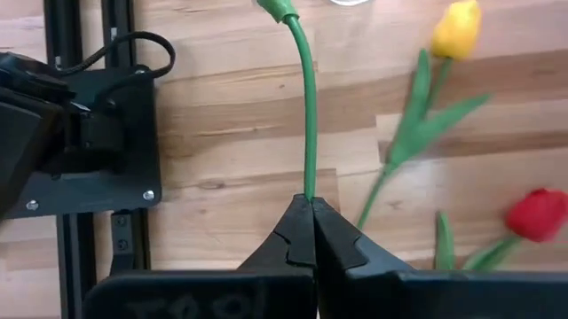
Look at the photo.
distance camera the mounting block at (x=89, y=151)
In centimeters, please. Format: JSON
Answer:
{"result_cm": 20.6}
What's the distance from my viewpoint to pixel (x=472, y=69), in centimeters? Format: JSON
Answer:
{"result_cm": 25.8}
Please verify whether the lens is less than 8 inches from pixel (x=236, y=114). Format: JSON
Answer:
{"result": false}
